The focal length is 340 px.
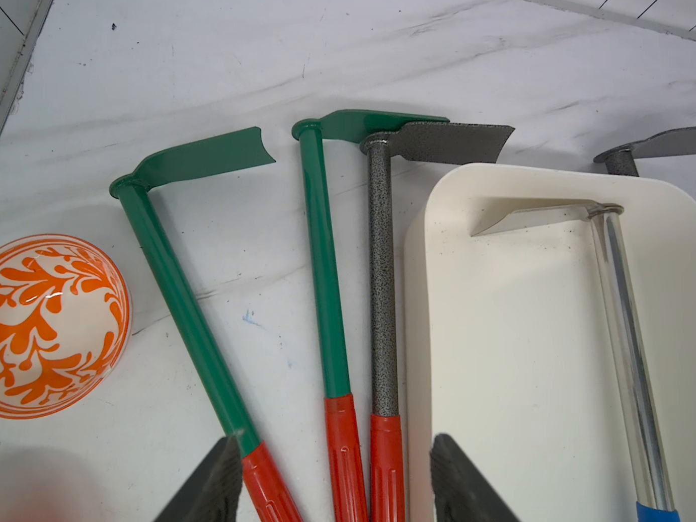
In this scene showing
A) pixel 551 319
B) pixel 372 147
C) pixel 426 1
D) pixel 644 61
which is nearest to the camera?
pixel 372 147

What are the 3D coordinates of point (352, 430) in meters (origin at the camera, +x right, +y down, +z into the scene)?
(0.002, 0.125, 0.269)

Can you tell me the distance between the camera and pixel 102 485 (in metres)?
0.241

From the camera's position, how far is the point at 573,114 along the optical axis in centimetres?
40.9

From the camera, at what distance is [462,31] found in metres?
0.405

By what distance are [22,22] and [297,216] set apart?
1.154 ft

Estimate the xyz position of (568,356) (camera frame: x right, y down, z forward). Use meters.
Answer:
(0.207, 0.084, 0.340)

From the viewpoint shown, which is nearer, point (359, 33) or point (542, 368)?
point (542, 368)

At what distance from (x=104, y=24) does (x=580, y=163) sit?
1.697 ft

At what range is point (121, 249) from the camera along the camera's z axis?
0.278 m

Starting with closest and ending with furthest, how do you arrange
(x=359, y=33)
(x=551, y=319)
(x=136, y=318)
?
(x=136, y=318) < (x=551, y=319) < (x=359, y=33)

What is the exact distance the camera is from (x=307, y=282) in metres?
0.305

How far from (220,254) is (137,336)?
0.091 metres

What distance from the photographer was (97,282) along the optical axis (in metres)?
0.252

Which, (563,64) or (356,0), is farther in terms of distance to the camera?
(563,64)

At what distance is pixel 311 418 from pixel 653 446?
28.8cm

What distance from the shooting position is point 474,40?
1.330ft

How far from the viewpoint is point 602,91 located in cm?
42.5

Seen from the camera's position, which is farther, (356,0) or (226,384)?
(356,0)

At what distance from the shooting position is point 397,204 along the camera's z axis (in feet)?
1.115

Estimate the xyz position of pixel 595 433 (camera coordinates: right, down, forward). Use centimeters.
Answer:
(22.2, 14.7, 32.9)

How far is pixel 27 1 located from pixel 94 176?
0.219 metres

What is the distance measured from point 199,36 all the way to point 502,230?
1.178ft
